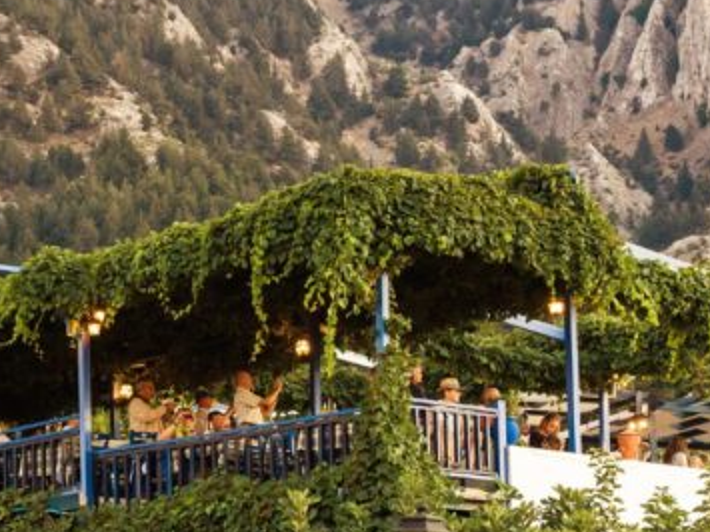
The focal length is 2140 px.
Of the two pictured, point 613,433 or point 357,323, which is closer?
point 357,323

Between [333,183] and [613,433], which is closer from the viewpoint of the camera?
[333,183]

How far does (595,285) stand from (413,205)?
2251 mm

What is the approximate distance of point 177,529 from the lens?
18975 millimetres

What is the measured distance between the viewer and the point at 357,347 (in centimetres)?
2482

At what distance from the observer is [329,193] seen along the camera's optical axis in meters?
17.7

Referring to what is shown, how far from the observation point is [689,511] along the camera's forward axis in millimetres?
19419

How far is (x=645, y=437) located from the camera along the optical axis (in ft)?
108

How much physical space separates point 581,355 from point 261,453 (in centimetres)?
943

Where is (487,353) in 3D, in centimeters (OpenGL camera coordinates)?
(173, -114, -2826)

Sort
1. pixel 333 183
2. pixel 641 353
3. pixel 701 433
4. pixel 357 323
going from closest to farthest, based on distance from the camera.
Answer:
pixel 333 183
pixel 357 323
pixel 641 353
pixel 701 433

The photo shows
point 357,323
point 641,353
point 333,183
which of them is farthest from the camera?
point 641,353

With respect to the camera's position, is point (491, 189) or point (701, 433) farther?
point (701, 433)

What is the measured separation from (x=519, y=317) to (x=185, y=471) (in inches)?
228

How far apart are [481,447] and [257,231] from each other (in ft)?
8.76

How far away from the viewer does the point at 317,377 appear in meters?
23.4

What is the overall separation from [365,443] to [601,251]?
10.9 feet

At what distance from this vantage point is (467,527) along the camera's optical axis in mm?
16763

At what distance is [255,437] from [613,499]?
3163mm

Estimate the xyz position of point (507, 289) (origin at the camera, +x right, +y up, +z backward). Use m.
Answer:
(1.53, -0.23, -21.63)

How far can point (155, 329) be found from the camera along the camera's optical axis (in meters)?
24.2

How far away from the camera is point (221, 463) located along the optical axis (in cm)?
1927

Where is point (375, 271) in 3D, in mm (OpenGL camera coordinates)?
(167, -42, -18008)
